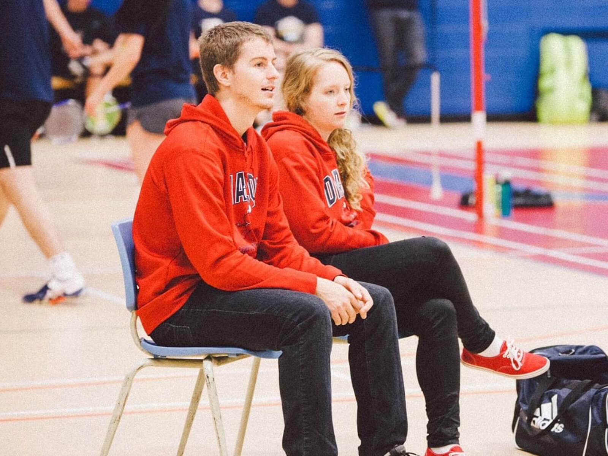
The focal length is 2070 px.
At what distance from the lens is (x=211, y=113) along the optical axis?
592cm

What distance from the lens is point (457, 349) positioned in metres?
6.26

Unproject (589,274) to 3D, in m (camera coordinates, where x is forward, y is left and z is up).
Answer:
(11.75, -1.62, -0.26)

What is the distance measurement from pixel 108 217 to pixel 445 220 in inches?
106

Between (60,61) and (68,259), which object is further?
(60,61)

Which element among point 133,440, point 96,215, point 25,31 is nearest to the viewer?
point 133,440

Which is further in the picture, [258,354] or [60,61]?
[60,61]

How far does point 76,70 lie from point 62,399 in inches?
742

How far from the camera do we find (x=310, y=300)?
18.4 feet

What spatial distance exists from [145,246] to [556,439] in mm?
1505

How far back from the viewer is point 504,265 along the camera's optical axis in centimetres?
1234

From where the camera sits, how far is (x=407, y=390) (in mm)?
7926

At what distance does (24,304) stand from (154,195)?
5.40m

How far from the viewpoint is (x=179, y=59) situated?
39.4 feet

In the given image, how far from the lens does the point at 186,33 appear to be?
12148mm

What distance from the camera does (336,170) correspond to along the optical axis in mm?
6902

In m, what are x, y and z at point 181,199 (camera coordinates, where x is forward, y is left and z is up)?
(5.61, 0.33, 0.08)

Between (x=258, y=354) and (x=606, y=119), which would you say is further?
(x=606, y=119)

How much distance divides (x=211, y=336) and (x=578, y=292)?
5459 mm

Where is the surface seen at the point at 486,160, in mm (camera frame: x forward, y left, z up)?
(21766, -1921, 714)

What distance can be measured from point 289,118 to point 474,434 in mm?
1235

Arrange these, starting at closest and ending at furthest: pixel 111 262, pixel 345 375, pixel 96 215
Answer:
pixel 345 375 < pixel 111 262 < pixel 96 215

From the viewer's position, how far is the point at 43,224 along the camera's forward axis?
1075 centimetres
